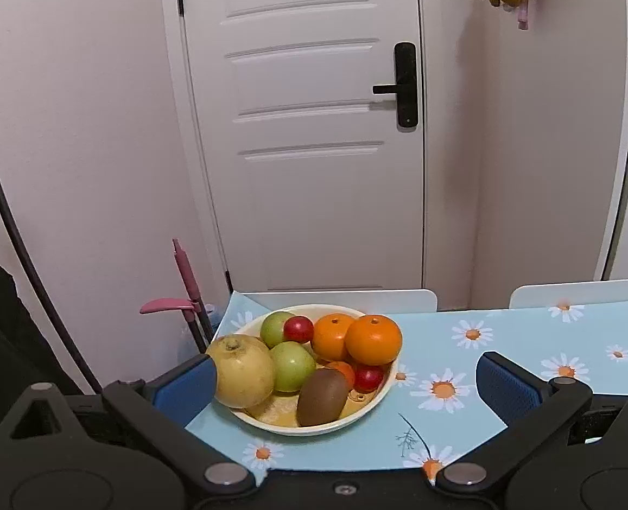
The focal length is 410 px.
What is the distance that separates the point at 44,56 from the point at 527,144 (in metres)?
1.121

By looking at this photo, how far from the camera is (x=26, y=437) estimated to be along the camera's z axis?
0.070 m

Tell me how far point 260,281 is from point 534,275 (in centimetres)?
106.8

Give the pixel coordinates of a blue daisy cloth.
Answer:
(514, 351)

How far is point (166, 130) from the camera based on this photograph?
4.113 ft

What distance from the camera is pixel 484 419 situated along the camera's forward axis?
14.52 inches

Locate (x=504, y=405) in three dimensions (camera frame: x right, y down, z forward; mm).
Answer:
(58, 47, 109)

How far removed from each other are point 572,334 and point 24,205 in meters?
0.974

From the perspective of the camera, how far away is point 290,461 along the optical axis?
35.7 centimetres

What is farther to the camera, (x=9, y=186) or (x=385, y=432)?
(x=9, y=186)

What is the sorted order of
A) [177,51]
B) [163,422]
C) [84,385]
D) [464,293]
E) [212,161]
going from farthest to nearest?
[464,293] → [212,161] → [177,51] → [84,385] → [163,422]

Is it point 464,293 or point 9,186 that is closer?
point 9,186

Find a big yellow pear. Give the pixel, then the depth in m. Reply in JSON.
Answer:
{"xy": [241, 370], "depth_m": 0.354}

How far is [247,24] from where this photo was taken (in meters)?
1.162

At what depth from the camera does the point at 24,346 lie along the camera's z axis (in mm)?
493

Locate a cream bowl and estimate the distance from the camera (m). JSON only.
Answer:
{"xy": [359, 411], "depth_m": 0.362}

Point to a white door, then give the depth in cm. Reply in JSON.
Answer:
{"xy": [308, 107], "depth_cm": 127.4}

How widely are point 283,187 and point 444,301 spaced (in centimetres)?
77.9

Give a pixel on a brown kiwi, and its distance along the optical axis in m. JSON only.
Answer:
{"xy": [322, 397], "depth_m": 0.371}

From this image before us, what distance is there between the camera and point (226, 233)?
1534 millimetres

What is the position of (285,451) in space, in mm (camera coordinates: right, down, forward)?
(-31, 194, 368)

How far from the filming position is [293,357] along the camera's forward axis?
0.414 metres
